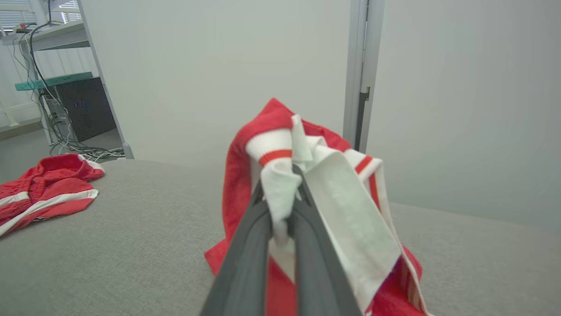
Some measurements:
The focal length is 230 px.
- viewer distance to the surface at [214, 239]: 11.5 inches
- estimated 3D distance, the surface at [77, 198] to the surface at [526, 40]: 34.3 inches
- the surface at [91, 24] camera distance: 32.3 inches
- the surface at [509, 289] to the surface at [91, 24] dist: 50.7 inches
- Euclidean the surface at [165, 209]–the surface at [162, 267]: 4.7 inches
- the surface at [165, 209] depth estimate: 14.1 inches
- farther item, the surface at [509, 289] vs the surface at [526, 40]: The surface at [526, 40]
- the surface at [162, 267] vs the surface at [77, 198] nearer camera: The surface at [162, 267]
